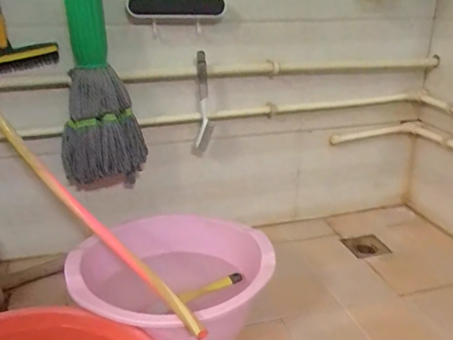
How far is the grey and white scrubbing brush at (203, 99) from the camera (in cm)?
110.6
